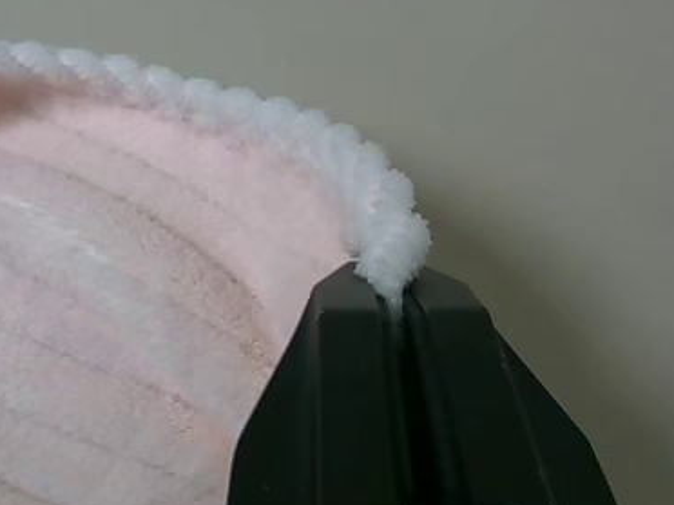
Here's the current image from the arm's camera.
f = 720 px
* **depth to pixel (129, 381):** 10.0 cm
* **pixel (343, 324) distance from viewpoint:** 7.4 cm
* **range to pixel (133, 274):** 10.4 cm
* **range to pixel (142, 337):** 10.1 cm
* **camera depth of pixel (131, 428):** 9.8 cm
